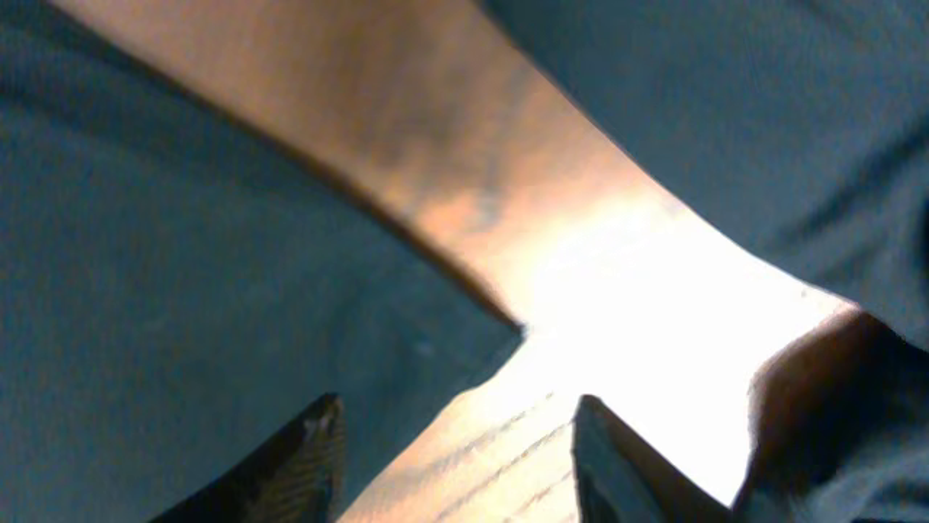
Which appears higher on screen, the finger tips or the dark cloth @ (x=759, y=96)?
The dark cloth @ (x=759, y=96).
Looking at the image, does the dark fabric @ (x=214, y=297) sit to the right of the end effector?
No.
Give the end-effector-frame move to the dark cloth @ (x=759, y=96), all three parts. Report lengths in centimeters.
Right: 8.6 centimeters, up: 5.8 centimeters and forward: 7.1 centimeters.
